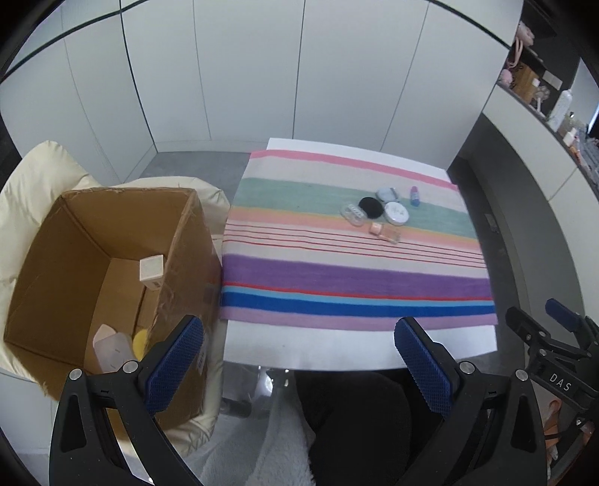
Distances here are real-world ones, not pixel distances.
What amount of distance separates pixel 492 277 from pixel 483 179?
2.902ft

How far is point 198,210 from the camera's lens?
9.54 inches

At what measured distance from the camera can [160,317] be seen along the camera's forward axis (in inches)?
6.65

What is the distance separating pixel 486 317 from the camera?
1.185ft

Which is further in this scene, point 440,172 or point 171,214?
point 440,172

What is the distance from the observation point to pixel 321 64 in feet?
2.362

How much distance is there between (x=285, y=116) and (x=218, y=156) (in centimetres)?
45.9

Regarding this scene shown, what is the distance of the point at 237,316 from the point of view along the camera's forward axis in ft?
1.109

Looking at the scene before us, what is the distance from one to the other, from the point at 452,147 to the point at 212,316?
1320 mm

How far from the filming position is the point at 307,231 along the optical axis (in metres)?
0.424

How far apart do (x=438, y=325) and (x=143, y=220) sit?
52.2cm

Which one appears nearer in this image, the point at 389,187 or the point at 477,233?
the point at 389,187

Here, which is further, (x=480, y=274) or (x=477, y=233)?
(x=477, y=233)

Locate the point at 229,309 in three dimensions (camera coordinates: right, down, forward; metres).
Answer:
(-0.108, 0.088, 0.342)

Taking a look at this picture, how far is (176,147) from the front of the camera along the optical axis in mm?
1174

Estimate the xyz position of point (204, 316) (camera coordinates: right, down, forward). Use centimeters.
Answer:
(-12.8, 8.5, 28.6)

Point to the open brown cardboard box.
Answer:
[75, 232]

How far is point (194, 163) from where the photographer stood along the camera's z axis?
1.142 meters
